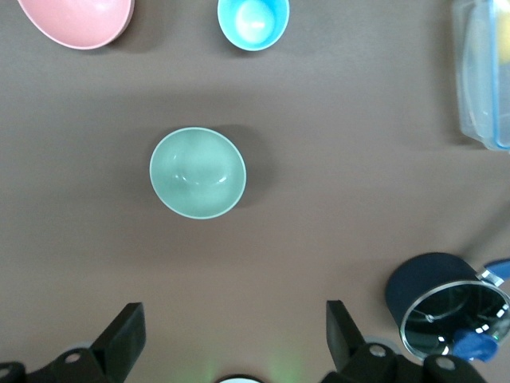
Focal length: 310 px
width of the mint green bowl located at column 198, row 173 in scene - 5.2 inches
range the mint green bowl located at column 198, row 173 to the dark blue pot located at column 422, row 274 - 15.5 inches
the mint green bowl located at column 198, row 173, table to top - 1.9 inches
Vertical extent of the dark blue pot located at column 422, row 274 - 2.7 inches
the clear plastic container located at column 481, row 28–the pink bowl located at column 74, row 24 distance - 19.4 inches
